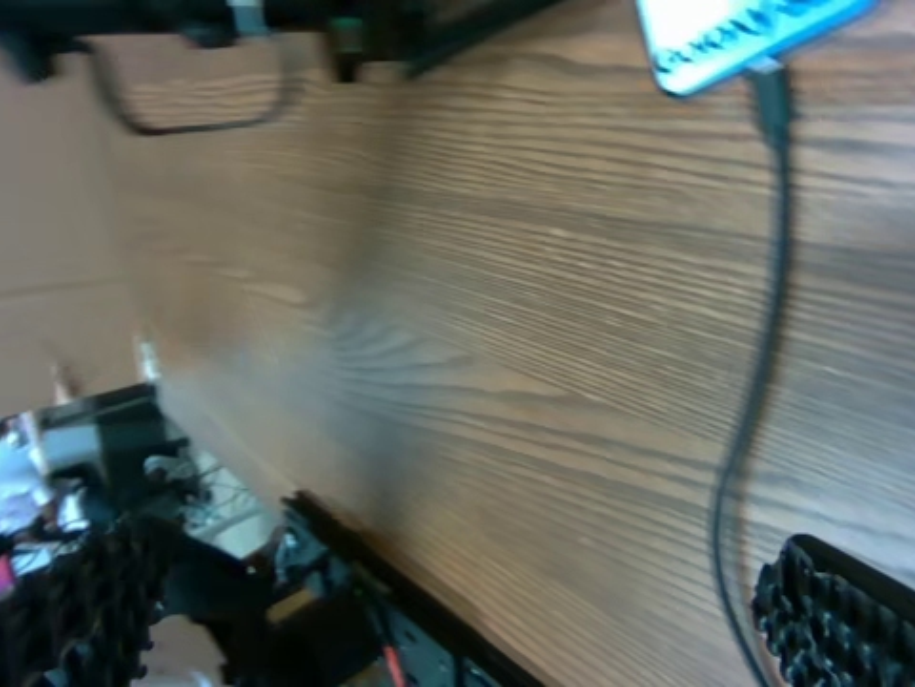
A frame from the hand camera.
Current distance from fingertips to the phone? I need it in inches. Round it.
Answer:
8 inches
